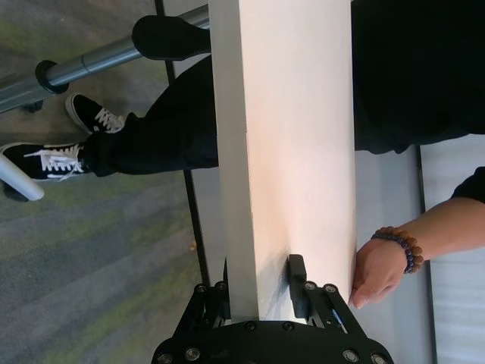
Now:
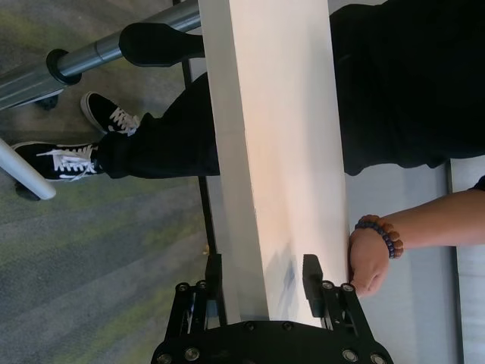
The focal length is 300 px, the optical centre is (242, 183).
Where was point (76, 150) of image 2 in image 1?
[63, 150]
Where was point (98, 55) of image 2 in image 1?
[84, 67]
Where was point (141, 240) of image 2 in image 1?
[129, 237]
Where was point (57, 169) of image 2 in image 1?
[45, 169]
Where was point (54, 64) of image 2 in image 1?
[42, 75]
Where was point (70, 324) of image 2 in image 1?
[61, 320]
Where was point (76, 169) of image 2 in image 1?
[64, 168]
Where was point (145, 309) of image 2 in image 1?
[135, 304]
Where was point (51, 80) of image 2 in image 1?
[40, 89]
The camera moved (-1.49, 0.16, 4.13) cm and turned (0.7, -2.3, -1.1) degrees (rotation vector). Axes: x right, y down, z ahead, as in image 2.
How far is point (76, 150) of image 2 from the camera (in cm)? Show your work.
In image 1: (63, 150)
Lens distortion: small
Corrected for the turn = (63, 150) rotated by (-0.7, 2.3, 1.1) degrees = (80, 151)
Disparity in x = 80 - 76 = 4 px, too small to triangulate
Depth by eye ≈ 79.2 cm
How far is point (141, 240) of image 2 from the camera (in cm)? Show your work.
In image 1: (129, 237)
Lens distortion: small
Corrected for the turn = (129, 237) rotated by (-0.7, 2.3, 1.1) degrees = (141, 238)
Disparity in y = 238 - 240 = -2 px, too small to triangulate
Depth by eye ≈ 108.4 cm
